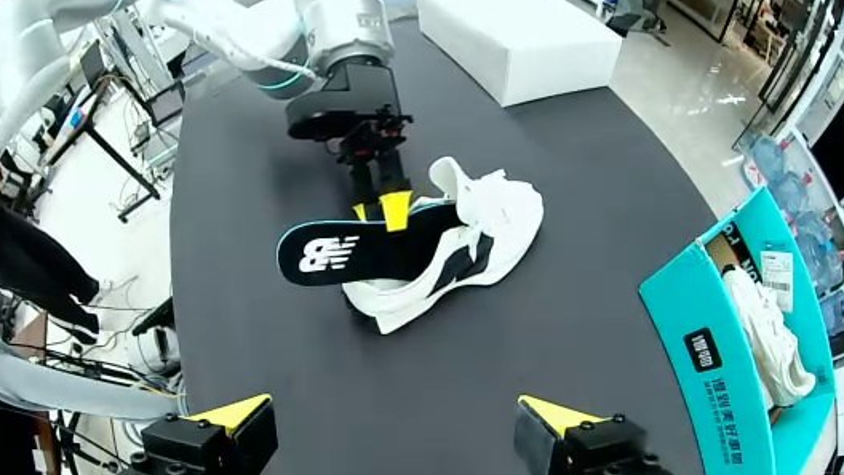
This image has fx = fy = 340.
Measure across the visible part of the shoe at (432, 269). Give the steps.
Real span ≈ 25.0 cm
Endpoints: (385, 333), (504, 174)
Span in pixels = √((504 − 385)² + (333 − 174)²) = 199 px
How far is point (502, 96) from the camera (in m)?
0.530
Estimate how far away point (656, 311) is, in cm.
36.9
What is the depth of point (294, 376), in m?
0.419
